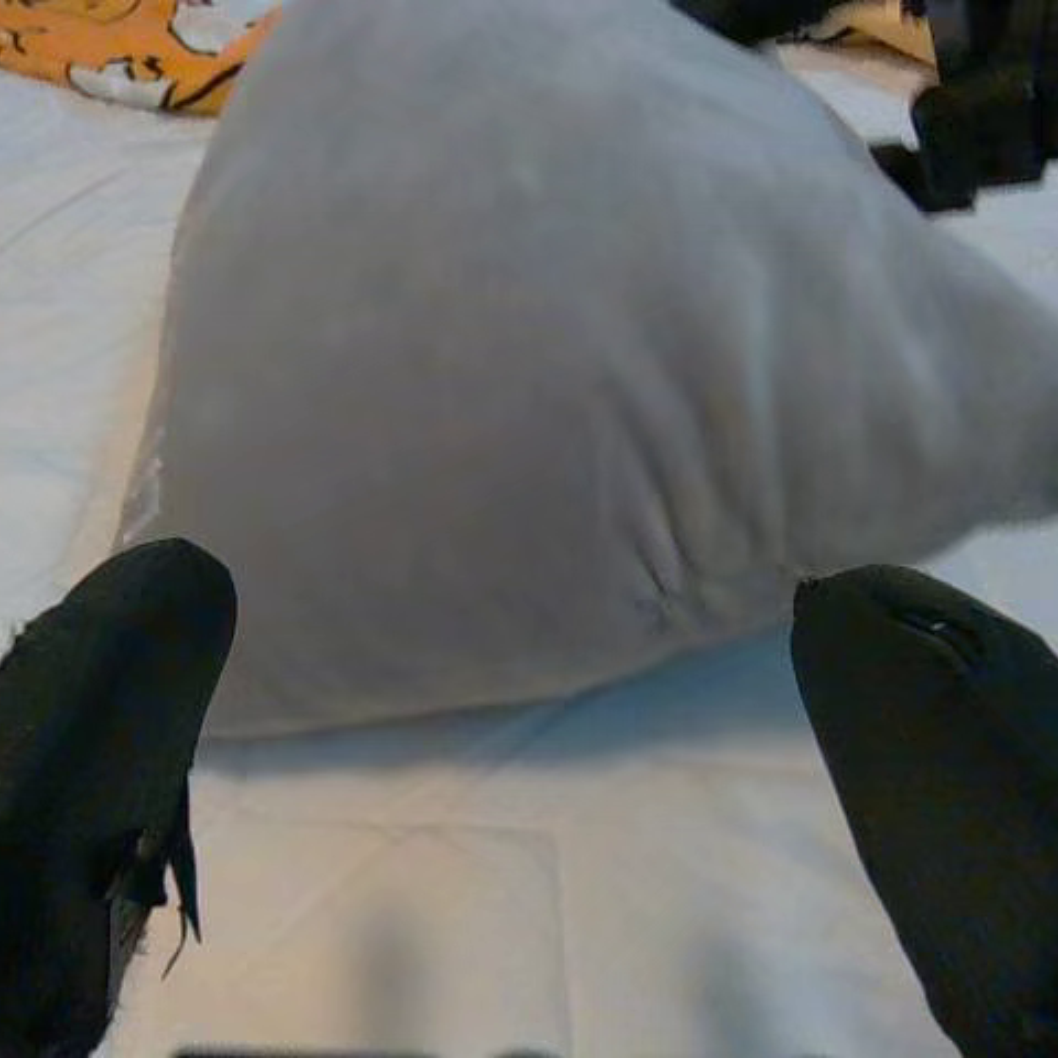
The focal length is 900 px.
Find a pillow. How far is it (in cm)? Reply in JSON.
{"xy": [567, 342], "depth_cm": 18.9}
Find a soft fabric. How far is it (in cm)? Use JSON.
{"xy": [142, 54], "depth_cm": 67.6}
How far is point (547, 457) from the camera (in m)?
0.193
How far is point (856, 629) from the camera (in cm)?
8.9
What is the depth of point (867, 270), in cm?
18.5
